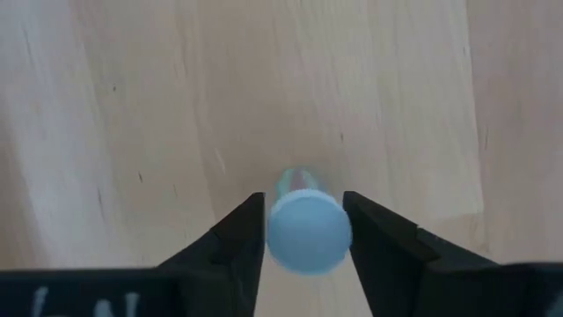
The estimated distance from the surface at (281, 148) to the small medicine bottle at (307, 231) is 6.8 cm.
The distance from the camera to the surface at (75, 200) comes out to 15.0 cm.
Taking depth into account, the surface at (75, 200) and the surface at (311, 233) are 13.6 cm apart.
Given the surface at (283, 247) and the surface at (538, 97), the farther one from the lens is the surface at (538, 97).
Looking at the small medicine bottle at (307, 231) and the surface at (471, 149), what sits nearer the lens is the small medicine bottle at (307, 231).
